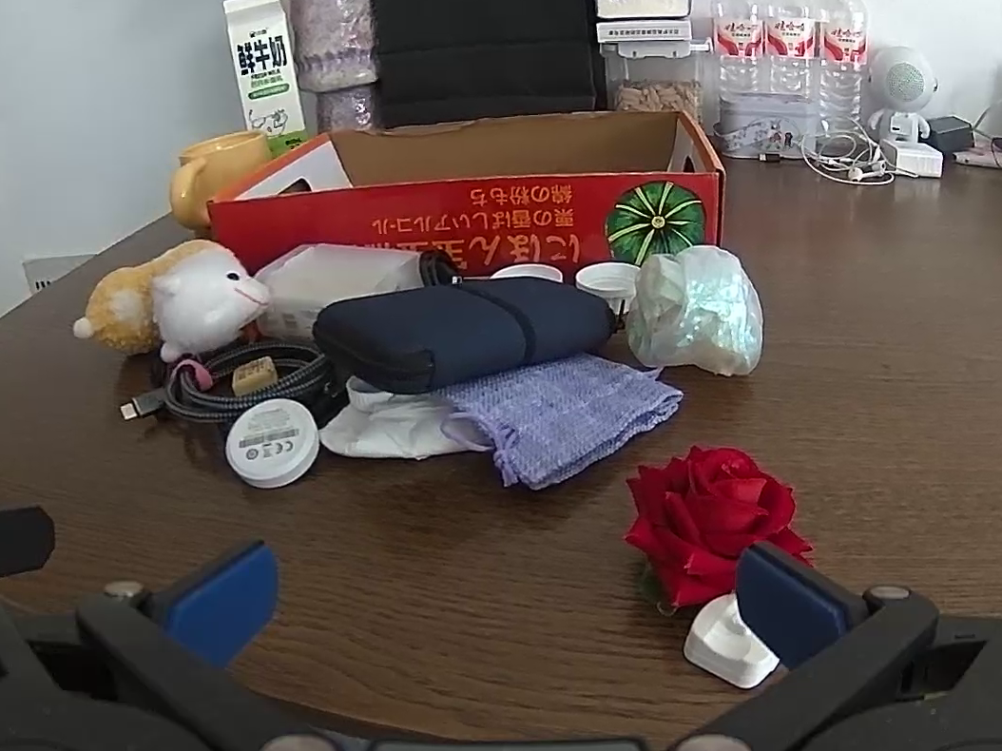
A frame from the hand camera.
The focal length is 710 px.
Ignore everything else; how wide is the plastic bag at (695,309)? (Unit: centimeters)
5.9 centimeters.

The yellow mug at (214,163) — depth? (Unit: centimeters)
61.1 centimeters.

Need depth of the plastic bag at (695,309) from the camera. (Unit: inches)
11.6 inches.

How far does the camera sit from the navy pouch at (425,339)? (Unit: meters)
0.269 meters.

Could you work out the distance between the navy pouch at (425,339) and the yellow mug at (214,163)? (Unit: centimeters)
46.3 centimeters.

